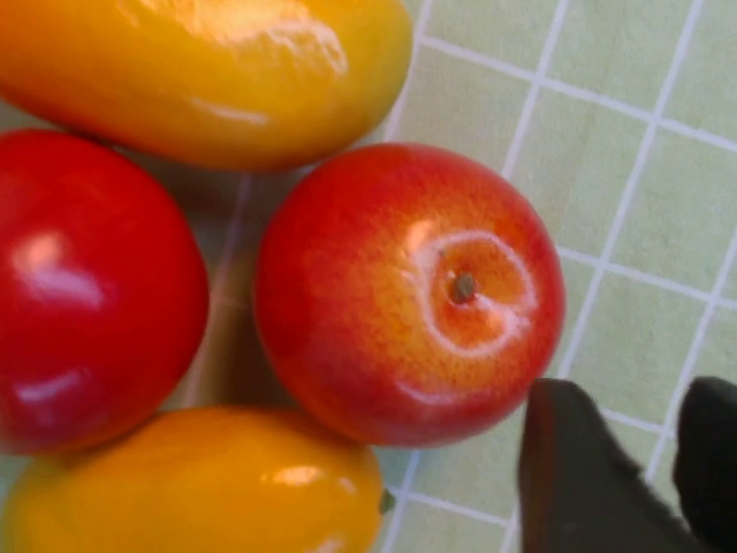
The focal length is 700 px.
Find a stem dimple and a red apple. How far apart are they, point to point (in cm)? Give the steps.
Stem dimple: pixel (464, 285), depth ≈ 16.3 cm
Red apple: pixel (410, 294), depth ≈ 16.0 cm
Offset across the image ≈ 1.3 cm
Depth offset = 16.3 − 16.0 = 0.3 cm
Straight-line distance = √(offset across the image² + depth offset²) = √(1.3² + 0.3²) = 1.3 cm
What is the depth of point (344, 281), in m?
0.16
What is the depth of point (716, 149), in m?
0.23
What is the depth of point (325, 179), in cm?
17.4
